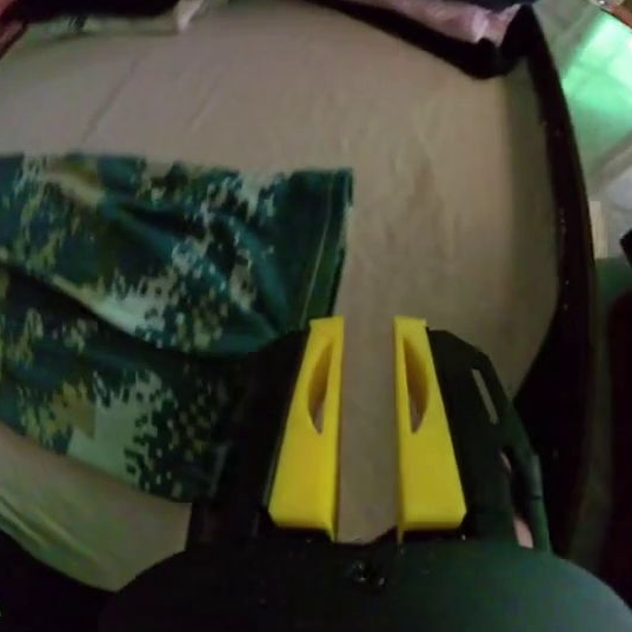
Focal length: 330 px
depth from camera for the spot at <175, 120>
337 millimetres

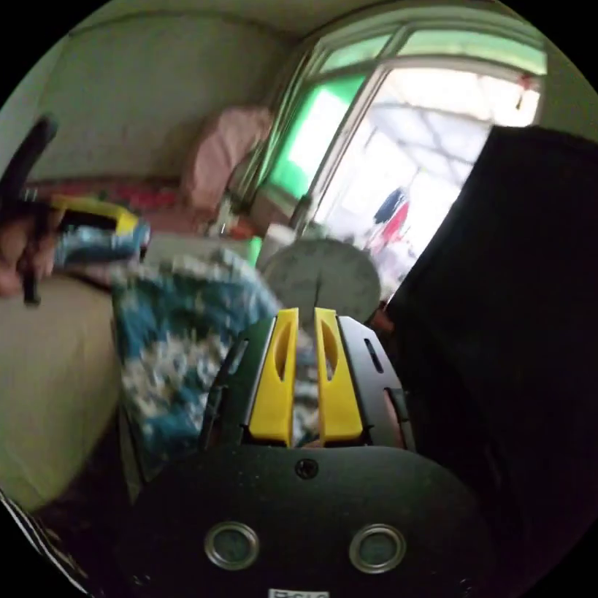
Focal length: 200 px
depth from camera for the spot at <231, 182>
1844 millimetres

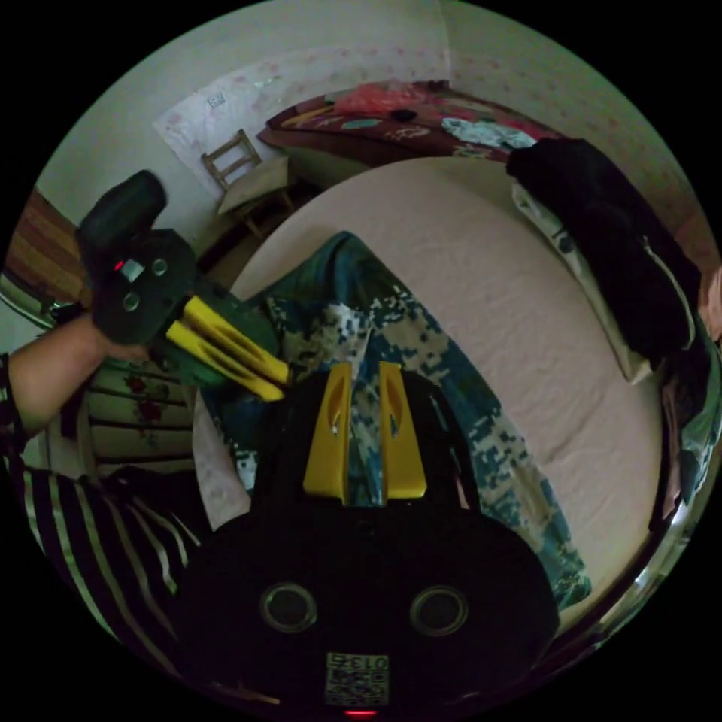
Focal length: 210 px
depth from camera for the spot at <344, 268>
268 millimetres

